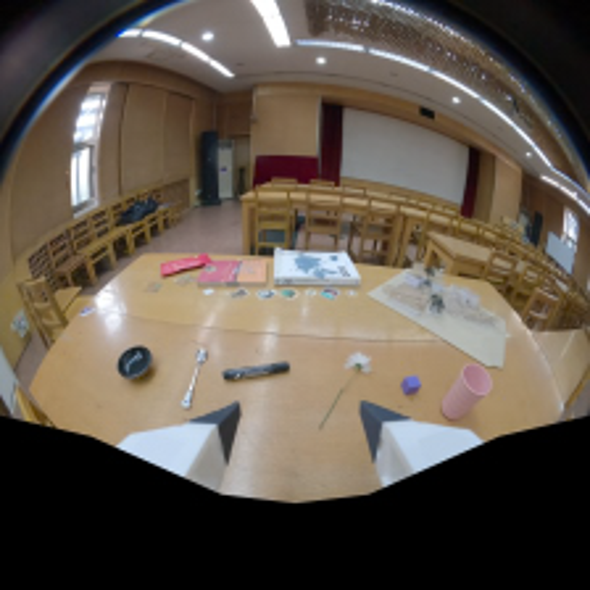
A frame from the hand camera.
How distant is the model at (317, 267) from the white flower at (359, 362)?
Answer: 413 millimetres
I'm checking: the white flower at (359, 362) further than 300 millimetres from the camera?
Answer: yes
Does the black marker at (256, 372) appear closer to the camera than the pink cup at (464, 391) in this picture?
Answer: no
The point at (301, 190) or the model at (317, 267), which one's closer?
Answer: the model at (317, 267)
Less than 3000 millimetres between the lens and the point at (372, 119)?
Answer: no
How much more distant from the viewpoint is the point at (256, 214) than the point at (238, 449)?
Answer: 1961 millimetres
